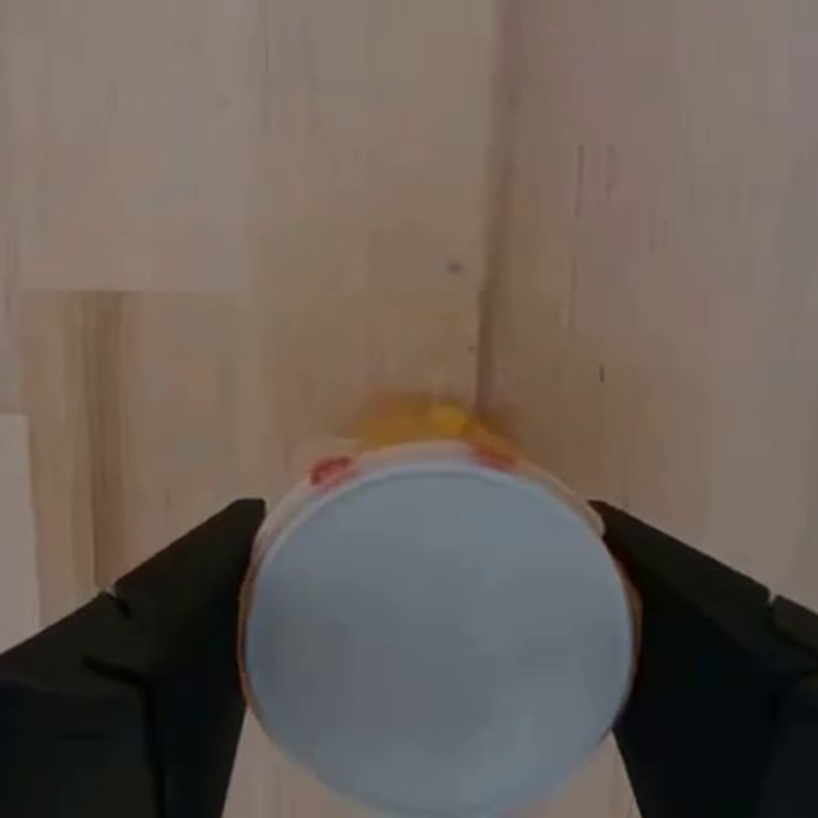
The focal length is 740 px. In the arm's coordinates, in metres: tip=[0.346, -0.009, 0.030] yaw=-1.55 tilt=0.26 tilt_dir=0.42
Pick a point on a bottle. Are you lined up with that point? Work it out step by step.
Bottle: at (437, 619)
Where the gripper would land: (425, 544)
Gap right in the image ≈ 0.002 m
Gap up in the image ≈ -0.001 m
Image right, in the arm's axes = (cos(yaw), sin(yaw)) = (cos(-1.55), sin(-1.55)) = (0.021, -1.000)
Image up, in the arm's axes = (-sin(yaw), cos(yaw)) = (1.000, 0.021)
Move = gap right * image right + gap up * image up = 0.002 * (0.021, -1.000) + (-0.001) * (1.000, 0.021) = (-0.001, -0.002) m
Target = tip + move = (0.346, -0.009) + (-0.001, -0.002) = (0.345, -0.011) m
Length of the move = sqrt((-0.001)^2 + (-0.002)^2) = 0.002 m
Lined up (within 0.02 m)? 0.002 < 0.02, so yes
